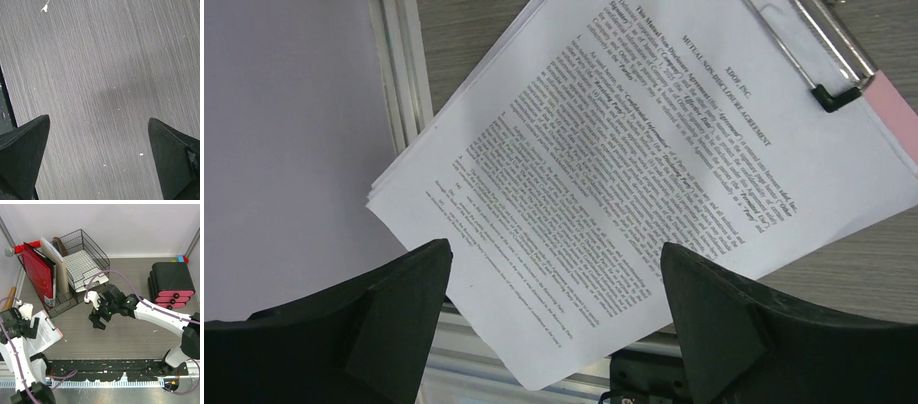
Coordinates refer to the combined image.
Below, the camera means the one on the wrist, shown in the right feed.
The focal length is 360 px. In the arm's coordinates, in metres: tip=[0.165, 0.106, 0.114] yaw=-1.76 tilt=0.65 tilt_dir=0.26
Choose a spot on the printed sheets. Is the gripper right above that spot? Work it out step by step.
Printed sheets: at (608, 168)
Spot straight below the gripper: (603, 189)
Error right in the image ~ 0.003 m
Error up in the image ~ 0.015 m
Image right, in the arm's axes = (cos(yaw), sin(yaw)) = (cos(-1.76), sin(-1.76)) = (-0.188, -0.982)
Image up, in the arm's axes = (-sin(yaw), cos(yaw)) = (0.982, -0.188)
Move = error right * image right + error up * image up = 0.003 * (-0.188, -0.982) + 0.015 * (0.982, -0.188) = (0.014, -0.006) m
New position = tip + move = (0.165, 0.106) + (0.014, -0.006) = (0.179, 0.100) m
Distance to move = sqrt(0.014**2 + (-0.006)**2) = 0.015 m
Lined up (within 0.02 m)? 0.015 < 0.02, so yes
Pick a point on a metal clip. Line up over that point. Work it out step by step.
Metal clip: at (842, 47)
Spot straight below the gripper: (603, 189)
Error right in the image ~ 0.118 m
Error up in the image ~ 0.084 m
Image right, in the arm's axes = (cos(yaw), sin(yaw)) = (cos(-1.76), sin(-1.76)) = (-0.188, -0.982)
Image up, in the arm's axes = (-sin(yaw), cos(yaw)) = (0.982, -0.188)
Move = error right * image right + error up * image up = 0.118 * (-0.188, -0.982) + 0.084 * (0.982, -0.188) = (0.060, -0.132) m
New position = tip + move = (0.165, 0.106) + (0.060, -0.132) = (0.225, -0.026) m
Distance to move = sqrt(0.060**2 + (-0.132)**2) = 0.145 m
Lined up before moving (within 0.02 m)? 0.145 >= 0.02, so no
